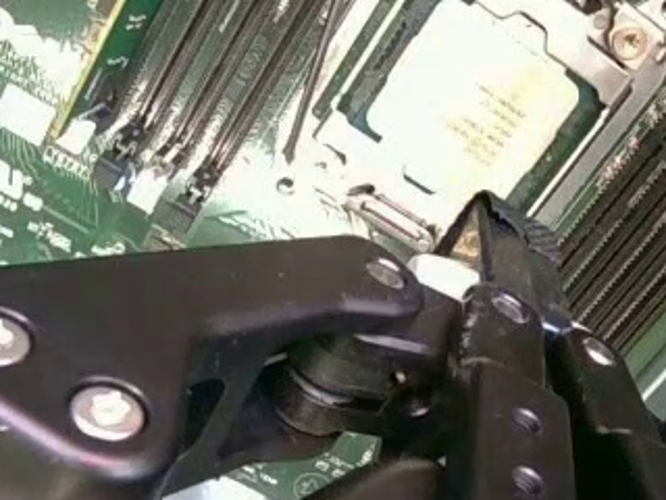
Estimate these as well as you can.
**Question:** What is the depth value of the cpu at pixel (477, 94)? I need it in metres. Answer in JSON.
**Answer:** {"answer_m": 0.208}

**Question:** What is the depth value of the surface at (642, 436)? I need it in metres. Answer in JSON.
**Answer:** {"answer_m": 0.100}

**Question:** What is the depth value of the surface at (463, 305)? I need it in metres. Answer in JSON.
**Answer:** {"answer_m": 0.128}

**Question:** What is the depth value of the surface at (100, 246)? I need it in metres. Answer in JSON.
**Answer:** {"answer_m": 0.244}

**Question:** What is the depth value of the surface at (660, 38)? I need it in metres. Answer in JSON.
**Answer:** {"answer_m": 0.201}

